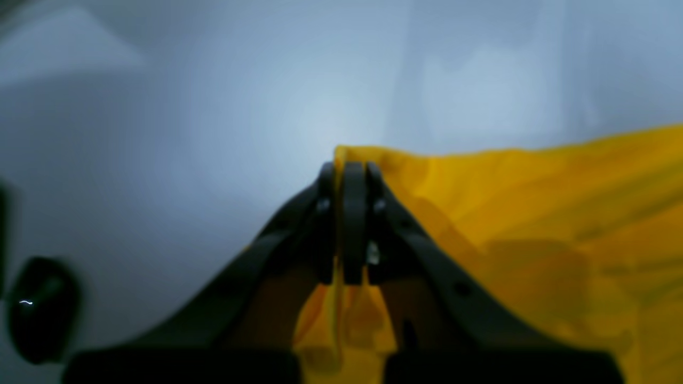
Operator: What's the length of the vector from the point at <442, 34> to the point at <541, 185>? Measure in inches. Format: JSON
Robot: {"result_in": 4.3}
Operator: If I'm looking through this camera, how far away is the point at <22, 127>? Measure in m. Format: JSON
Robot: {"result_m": 0.274}
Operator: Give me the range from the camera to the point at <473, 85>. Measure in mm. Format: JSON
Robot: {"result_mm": 179}
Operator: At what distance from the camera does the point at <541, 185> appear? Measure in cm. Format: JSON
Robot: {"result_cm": 15.9}
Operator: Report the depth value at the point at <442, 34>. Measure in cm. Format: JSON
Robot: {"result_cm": 18.3}
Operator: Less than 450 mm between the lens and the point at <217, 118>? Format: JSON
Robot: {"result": true}
